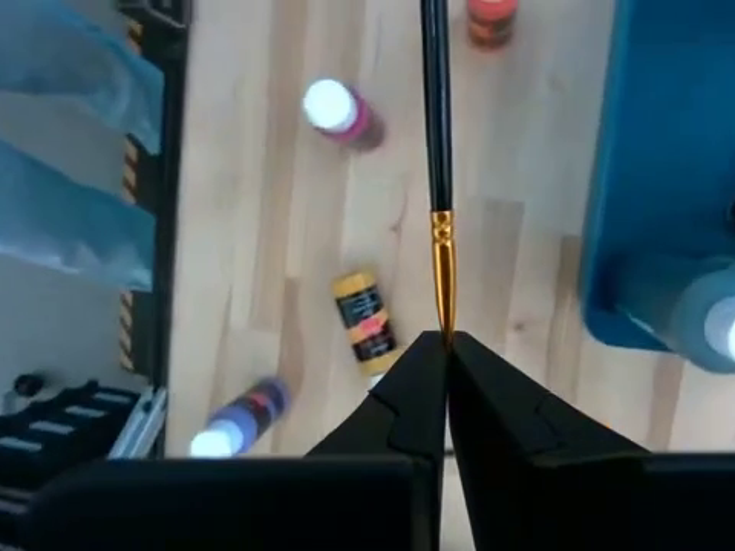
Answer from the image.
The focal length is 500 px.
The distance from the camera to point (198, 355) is 17.1 in.
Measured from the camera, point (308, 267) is 15.8 in away.
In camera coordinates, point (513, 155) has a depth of 14.1 in.
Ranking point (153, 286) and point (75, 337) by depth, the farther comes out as point (75, 337).
